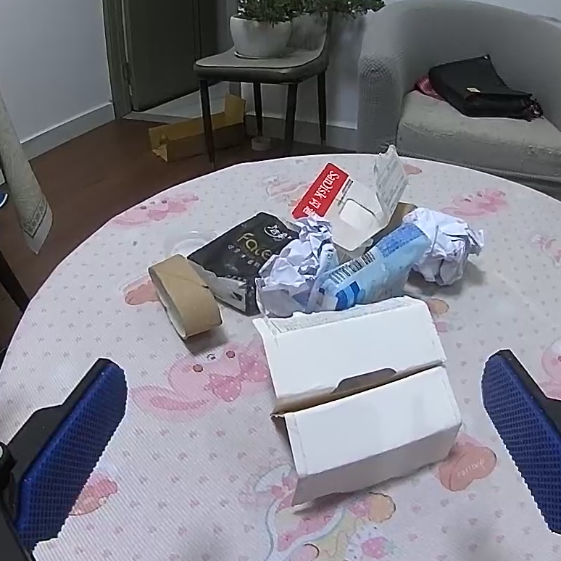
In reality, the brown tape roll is 0.026 m wide.
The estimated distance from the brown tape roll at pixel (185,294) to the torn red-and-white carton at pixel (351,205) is 0.128 m.
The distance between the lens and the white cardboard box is 0.161 m.
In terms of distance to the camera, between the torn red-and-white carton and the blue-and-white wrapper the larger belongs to the torn red-and-white carton.
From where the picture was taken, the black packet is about 0.288 m away.
